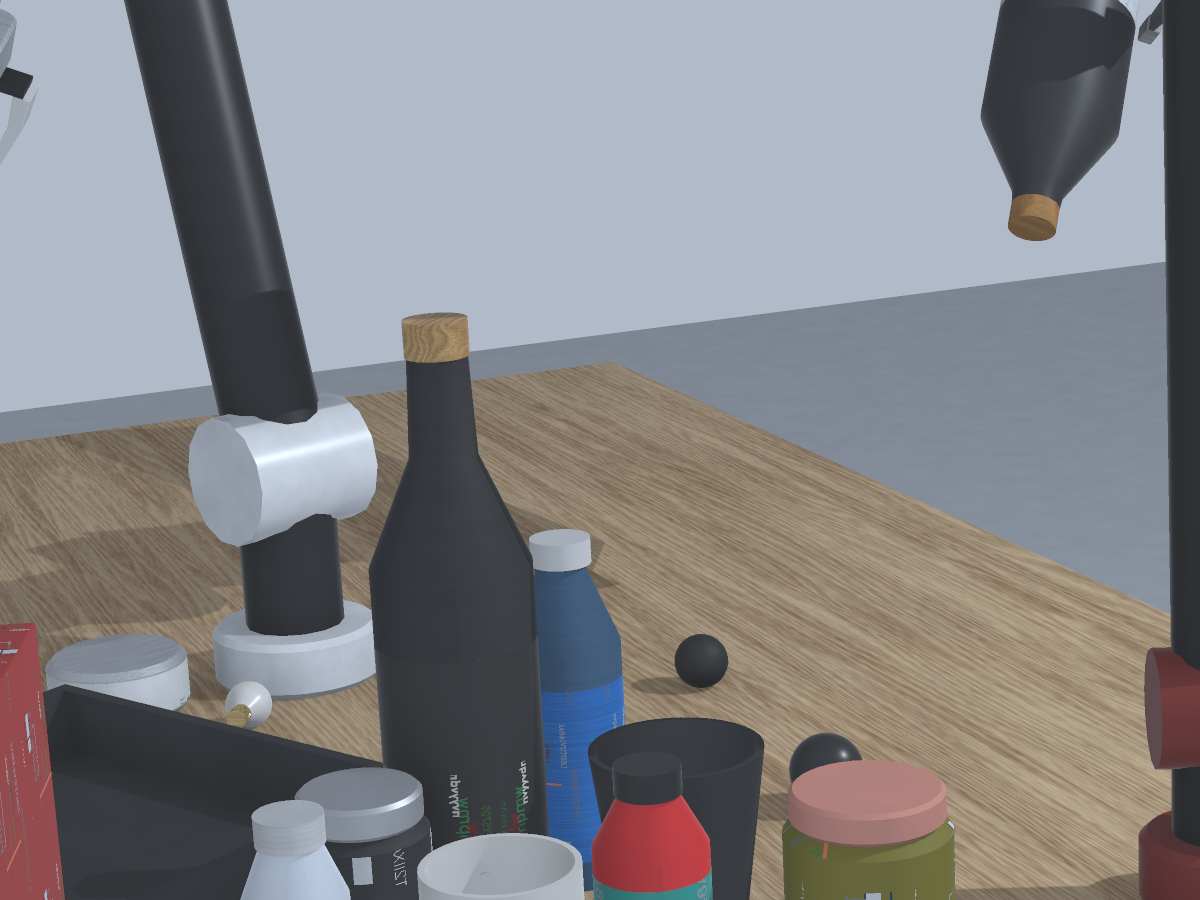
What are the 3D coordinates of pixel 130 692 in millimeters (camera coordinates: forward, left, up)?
(1578, 280, -144)

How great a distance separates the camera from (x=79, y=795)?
1471 millimetres

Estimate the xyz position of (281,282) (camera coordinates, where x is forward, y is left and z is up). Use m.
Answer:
(1.618, 0.195, 0.102)

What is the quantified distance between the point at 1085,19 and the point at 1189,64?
1.626ft

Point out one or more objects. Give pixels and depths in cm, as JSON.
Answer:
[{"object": "can", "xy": [125, 669], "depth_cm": 158.3}]

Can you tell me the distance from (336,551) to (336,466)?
6.1 centimetres

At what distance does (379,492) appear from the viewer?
2.105 m

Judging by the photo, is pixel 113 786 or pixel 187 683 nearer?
pixel 113 786

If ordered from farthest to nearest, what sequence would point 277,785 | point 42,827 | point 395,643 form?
point 277,785, point 395,643, point 42,827

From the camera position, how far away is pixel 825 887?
1.141 metres

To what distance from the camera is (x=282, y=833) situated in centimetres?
108.6

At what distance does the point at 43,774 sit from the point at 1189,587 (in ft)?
1.711

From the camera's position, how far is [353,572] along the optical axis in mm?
1887

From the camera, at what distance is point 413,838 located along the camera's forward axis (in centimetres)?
117.1

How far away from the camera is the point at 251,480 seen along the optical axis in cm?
158.7

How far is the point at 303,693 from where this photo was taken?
63.72 inches

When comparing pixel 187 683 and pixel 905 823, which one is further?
pixel 187 683

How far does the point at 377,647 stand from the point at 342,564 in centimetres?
69.5
